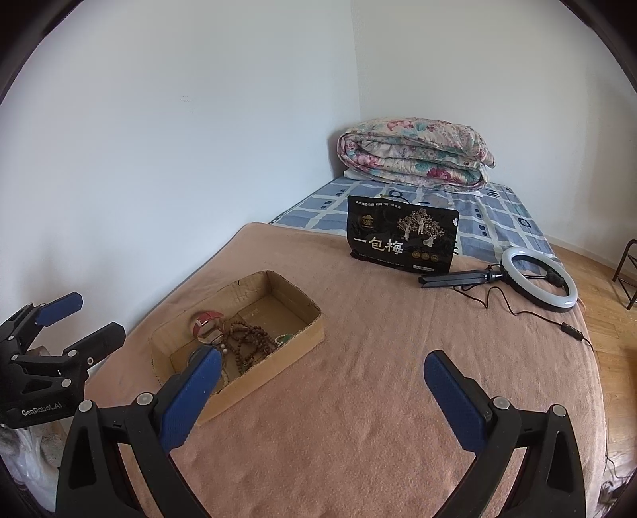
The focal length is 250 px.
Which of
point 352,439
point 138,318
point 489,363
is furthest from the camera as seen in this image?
point 138,318

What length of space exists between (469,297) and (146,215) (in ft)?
2.311

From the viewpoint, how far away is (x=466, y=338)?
0.356m

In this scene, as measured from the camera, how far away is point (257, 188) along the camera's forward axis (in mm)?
732

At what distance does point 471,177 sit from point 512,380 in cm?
95.1

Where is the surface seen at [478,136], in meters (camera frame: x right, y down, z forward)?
(0.679, -0.604, 0.768)

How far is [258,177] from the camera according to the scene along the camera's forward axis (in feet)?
2.364

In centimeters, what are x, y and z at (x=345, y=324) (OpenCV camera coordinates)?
(4.1, 8.2, 41.3)

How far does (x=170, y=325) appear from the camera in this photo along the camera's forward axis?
35.6 cm

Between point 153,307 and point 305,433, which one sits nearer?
point 305,433

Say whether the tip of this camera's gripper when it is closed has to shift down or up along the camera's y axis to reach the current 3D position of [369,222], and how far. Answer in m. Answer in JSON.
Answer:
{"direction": "up", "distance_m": 0.150}

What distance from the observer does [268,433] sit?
26.8 centimetres

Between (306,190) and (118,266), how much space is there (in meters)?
0.790

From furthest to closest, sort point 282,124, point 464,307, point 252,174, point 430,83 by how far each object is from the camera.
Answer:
1. point 430,83
2. point 282,124
3. point 252,174
4. point 464,307

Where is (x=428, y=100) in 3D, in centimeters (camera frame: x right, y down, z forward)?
(64.9, -105.9, 108.6)

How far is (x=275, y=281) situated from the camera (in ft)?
1.467

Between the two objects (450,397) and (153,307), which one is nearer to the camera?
(450,397)

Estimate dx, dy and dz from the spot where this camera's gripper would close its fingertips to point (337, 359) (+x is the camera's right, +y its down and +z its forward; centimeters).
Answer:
(2.3, 8.9, 22.9)

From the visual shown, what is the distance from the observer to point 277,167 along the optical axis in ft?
2.593

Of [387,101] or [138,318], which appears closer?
[138,318]

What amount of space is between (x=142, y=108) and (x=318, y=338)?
1.916ft

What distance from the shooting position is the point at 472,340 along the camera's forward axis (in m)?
0.350

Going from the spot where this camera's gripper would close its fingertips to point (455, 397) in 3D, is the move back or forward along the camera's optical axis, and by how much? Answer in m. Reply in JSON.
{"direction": "back", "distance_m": 0.052}

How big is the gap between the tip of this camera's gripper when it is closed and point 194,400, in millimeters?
73

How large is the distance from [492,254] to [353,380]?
53.2 cm

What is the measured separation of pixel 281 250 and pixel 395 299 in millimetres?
314

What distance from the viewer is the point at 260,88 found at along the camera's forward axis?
59.2cm
